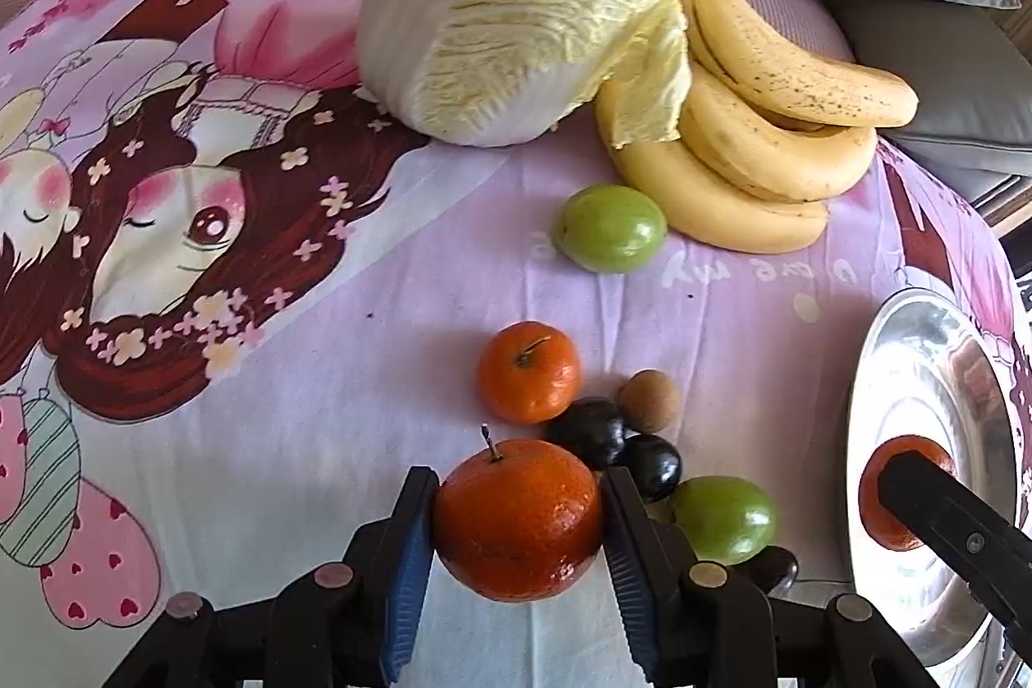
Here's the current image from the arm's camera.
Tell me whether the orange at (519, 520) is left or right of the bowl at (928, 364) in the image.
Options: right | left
left
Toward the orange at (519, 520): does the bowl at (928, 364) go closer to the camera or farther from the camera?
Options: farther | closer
closer
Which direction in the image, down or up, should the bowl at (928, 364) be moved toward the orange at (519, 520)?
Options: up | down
down
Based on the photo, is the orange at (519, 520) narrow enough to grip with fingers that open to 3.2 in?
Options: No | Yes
Yes
